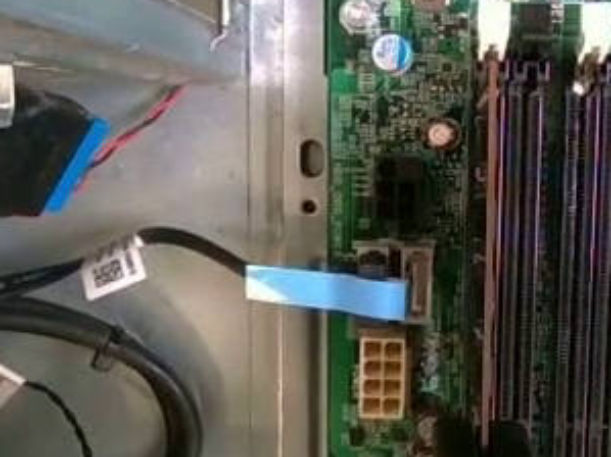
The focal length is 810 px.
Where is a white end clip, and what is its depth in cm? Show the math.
Location: (493, 27)
Opposite edges: (493, 1), (493, 60)
Size in pixels = 60 - 1 = 59 px
True size ~ 1.2 cm
Depth = focal length * true size / size in pixels = 810 * 1.2 / 59 = 16.5 cm
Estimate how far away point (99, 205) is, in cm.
19.6
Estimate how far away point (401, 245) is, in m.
0.175
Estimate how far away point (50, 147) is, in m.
0.147
